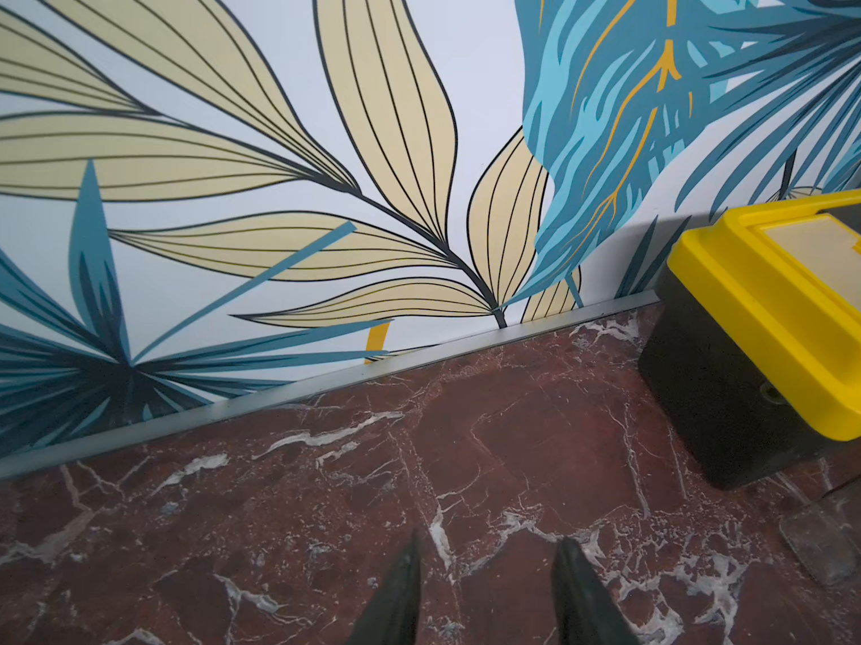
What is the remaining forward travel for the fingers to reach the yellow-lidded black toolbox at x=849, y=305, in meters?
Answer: 0.155m
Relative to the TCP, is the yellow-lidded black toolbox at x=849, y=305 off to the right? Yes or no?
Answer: Yes
